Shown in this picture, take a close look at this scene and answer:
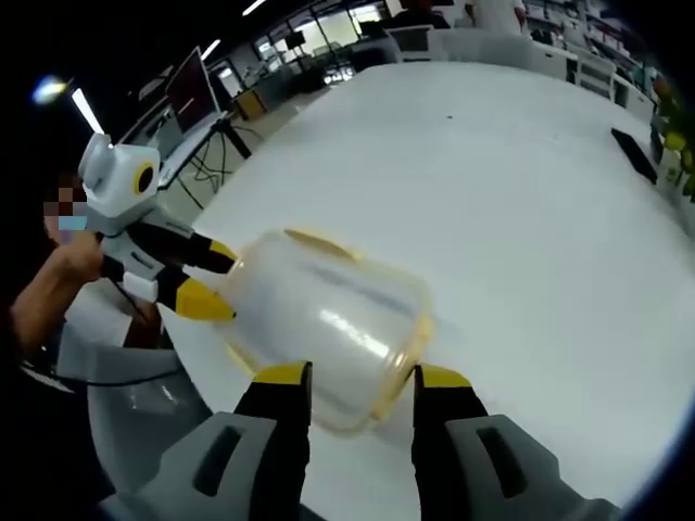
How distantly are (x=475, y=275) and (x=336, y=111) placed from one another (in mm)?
542

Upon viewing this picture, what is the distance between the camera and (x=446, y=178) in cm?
25.8

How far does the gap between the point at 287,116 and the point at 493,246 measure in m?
3.743

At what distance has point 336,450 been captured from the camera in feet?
0.493

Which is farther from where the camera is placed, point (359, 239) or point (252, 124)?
point (252, 124)

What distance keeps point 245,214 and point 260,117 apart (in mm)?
4678

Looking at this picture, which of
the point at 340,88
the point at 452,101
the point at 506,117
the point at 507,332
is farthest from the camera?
the point at 340,88

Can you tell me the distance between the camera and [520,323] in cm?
15.4

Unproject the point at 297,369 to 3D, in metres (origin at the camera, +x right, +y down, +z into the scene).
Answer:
(-0.029, 0.050, 0.098)

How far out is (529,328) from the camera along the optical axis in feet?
0.488

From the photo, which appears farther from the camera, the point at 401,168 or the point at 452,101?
the point at 452,101

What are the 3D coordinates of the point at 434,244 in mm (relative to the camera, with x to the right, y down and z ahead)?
(77, -19, 219)

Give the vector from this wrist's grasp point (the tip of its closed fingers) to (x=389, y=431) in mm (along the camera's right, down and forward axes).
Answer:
(14, 79, 21)

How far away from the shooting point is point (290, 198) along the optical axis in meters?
0.344

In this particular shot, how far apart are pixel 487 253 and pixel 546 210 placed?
0.104 m

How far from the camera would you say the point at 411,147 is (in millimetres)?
314

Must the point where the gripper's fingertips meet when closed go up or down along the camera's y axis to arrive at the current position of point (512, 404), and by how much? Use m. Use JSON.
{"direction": "down", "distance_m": 0.055}

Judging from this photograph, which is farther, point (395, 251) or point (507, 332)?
point (395, 251)

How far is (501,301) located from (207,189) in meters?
1.041

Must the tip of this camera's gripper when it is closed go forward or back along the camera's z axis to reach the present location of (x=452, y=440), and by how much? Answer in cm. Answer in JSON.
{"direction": "back", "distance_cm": 8.1}

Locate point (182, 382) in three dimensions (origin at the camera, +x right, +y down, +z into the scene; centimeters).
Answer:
(-26.5, 18.0, 23.9)

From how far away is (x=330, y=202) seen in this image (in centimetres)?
30.4

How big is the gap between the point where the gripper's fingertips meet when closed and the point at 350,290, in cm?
7.2

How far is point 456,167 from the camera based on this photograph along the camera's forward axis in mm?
263

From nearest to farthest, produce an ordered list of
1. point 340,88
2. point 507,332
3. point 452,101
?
point 507,332 < point 452,101 < point 340,88

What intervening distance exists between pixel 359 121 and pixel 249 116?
4.793 m

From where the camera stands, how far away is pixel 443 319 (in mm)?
182
